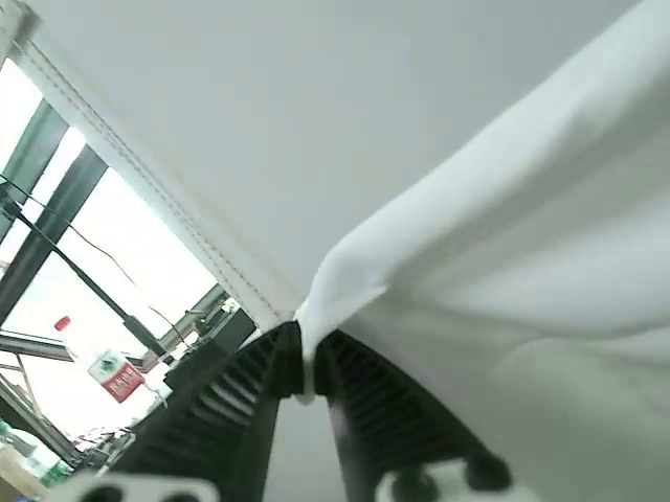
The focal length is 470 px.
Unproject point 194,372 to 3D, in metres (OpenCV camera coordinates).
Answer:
(-0.225, 0.196, 0.767)

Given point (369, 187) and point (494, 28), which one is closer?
point (494, 28)

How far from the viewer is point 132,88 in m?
0.669

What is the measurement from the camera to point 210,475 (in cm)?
8.0

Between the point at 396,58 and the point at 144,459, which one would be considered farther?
the point at 396,58

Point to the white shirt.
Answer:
[440, 187]

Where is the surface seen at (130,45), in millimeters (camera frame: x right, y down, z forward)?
(-279, -285, 653)

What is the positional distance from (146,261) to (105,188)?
0.839 ft

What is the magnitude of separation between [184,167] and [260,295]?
209mm

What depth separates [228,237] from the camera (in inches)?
26.40

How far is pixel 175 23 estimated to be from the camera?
24.31 inches

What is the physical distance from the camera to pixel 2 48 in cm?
74.8

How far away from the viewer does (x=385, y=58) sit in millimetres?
526

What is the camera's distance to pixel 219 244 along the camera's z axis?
0.680 metres

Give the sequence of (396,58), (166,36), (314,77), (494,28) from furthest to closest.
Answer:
(166,36) > (314,77) > (396,58) > (494,28)

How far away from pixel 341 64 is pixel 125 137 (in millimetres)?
350

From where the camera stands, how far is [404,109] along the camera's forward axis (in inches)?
20.97

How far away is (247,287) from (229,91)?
0.264 meters
